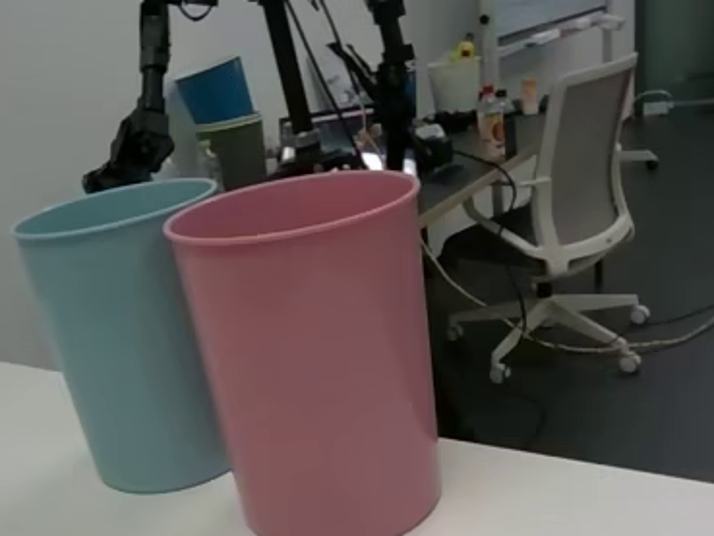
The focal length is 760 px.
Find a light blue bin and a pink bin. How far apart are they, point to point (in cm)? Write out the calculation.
Light blue bin: at (124, 333), depth: about 55.9 cm
Pink bin: at (316, 364), depth: about 44.4 cm
Offset in the image plane: about 13.7 cm
Depth offset = 55.9 - 44.4 = 11.5 cm
Distance = sqrt(offset in the image plane^2 + depth offset^2) = sqrt(13.7^2 + 11.5^2) = 17.9 cm
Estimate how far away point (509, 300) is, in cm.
288.8
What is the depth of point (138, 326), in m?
0.557
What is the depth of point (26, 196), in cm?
181.4
